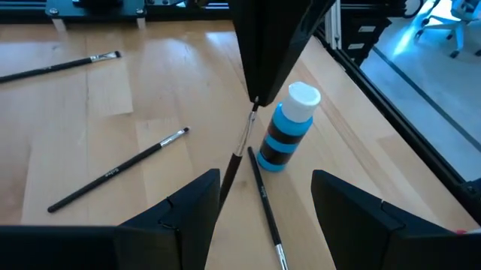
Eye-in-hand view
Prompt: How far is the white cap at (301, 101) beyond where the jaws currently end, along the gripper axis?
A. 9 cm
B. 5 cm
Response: A. 9 cm

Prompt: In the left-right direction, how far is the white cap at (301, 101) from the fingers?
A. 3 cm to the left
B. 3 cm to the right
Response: B. 3 cm to the right

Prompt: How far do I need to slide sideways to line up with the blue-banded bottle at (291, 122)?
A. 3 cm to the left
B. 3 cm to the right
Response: B. 3 cm to the right

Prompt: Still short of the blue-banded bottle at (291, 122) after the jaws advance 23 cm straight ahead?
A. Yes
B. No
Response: B. No

